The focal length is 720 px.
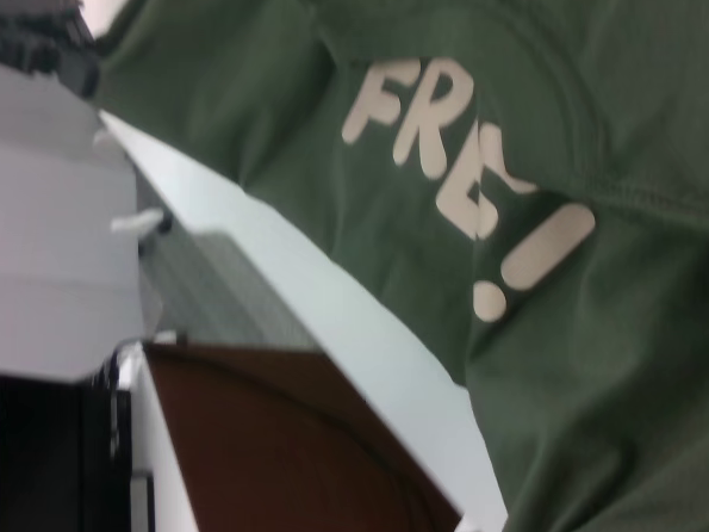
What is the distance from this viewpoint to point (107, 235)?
5.280 feet

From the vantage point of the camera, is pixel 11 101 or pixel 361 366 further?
pixel 11 101

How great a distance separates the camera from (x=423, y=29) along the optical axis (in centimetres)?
31.8

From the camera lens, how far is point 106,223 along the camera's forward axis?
1621 mm

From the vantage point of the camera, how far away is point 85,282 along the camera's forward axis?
152.4 centimetres

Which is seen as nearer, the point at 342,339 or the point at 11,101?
the point at 342,339

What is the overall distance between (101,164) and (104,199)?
99mm

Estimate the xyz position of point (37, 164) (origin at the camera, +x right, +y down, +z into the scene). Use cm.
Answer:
(-69.1, -22.2, 159.3)

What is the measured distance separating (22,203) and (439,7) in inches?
55.88

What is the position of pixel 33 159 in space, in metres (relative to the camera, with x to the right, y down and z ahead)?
(-0.699, -0.233, 1.594)

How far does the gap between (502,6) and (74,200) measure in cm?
147.8

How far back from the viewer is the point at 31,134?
5.319 ft

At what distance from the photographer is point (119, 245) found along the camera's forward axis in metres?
1.616

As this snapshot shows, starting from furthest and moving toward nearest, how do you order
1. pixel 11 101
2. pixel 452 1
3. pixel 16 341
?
pixel 11 101
pixel 16 341
pixel 452 1

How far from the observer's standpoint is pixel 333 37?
356 mm

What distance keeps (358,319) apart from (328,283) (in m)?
0.029

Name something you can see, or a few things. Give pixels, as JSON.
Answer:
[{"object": "black box", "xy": [43, 457]}]

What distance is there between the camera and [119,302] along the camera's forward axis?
154.8 cm
